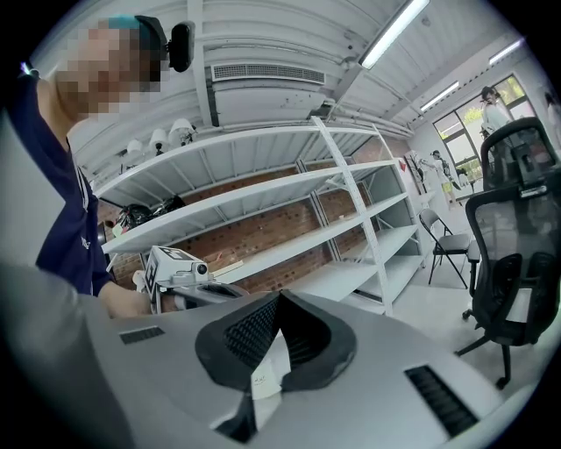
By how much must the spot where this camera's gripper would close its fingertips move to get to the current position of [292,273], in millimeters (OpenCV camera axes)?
(119, 460, 1247)

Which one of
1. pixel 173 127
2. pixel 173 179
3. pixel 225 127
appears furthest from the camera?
pixel 225 127

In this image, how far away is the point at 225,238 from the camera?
122.7 cm

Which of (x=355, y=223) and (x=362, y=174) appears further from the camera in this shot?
(x=362, y=174)

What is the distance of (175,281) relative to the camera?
15.0 cm

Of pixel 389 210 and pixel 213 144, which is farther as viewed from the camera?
pixel 389 210

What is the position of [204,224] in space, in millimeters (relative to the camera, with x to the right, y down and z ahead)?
(-662, 3, 1051)

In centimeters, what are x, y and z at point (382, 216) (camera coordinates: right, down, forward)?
(144.6, -12.1, 163.9)

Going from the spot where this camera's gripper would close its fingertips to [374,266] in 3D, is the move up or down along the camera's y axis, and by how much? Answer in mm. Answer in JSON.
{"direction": "down", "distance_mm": 274}

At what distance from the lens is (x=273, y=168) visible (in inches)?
54.84

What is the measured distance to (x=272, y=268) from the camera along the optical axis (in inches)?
51.49

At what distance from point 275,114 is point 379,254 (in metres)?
1.84

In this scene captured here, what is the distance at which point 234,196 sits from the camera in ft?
2.26

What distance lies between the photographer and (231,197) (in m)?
0.69

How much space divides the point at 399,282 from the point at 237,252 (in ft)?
5.45

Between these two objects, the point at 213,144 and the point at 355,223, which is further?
the point at 355,223

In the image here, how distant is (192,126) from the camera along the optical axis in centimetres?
74.4

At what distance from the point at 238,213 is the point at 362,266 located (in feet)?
3.82

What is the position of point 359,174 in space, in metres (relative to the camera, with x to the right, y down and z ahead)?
(0.948, -0.603, 1.425)

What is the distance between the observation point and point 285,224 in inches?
55.44

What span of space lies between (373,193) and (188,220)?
7.168 ft

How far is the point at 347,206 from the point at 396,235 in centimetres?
73.6

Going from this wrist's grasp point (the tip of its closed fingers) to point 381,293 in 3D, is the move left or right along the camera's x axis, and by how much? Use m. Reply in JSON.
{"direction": "right", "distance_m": 0.846}

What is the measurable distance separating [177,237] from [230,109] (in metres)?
1.37

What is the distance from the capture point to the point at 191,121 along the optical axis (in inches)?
47.52

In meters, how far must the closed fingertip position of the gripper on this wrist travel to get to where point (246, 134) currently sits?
0.96

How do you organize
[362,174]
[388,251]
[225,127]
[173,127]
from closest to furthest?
[173,127]
[388,251]
[225,127]
[362,174]
